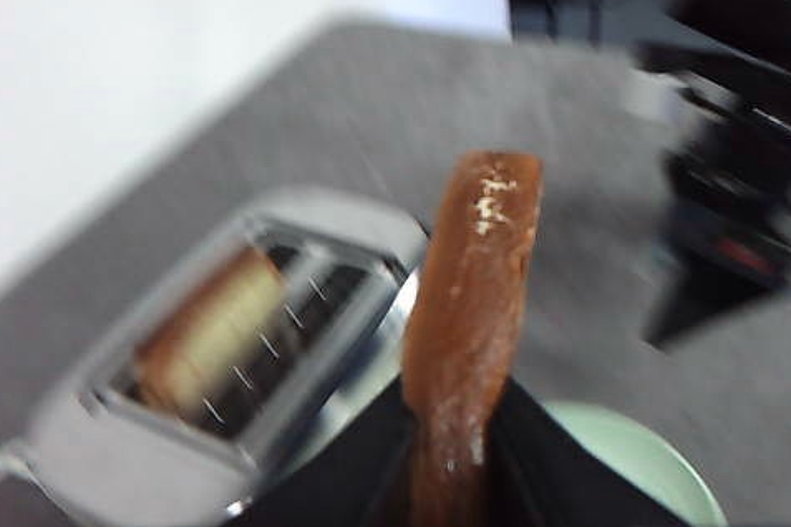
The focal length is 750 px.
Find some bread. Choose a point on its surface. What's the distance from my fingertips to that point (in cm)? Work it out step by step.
Where the fingertips would meet: pixel (457, 415), depth ≈ 12.3 cm
Bread: pixel (209, 337), depth ≈ 41.3 cm
Forward = object depth - fingertip depth = 41.3 - 12.3 = 29.0 cm
Right of the fingertips ≈ -13.3 cm
Down from the fingertips ≈ 2.7 cm
Straight-line distance = √(forward² + right² + down²) = √(29.0² + (-13.3)² + 2.7²) = 32.0 cm
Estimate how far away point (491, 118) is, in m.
0.88
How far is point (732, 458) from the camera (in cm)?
55.0
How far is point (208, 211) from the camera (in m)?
0.81
